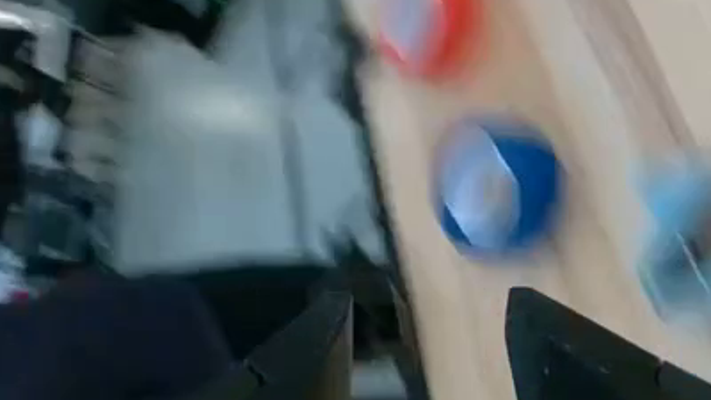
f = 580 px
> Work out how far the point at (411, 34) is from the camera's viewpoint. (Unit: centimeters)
32.2 centimeters
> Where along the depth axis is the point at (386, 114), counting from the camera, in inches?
15.1 inches
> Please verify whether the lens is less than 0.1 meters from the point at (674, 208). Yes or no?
no
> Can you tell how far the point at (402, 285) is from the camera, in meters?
0.347 meters
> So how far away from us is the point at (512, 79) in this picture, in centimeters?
28.7 centimeters
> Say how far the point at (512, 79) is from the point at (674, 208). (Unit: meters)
0.123 meters
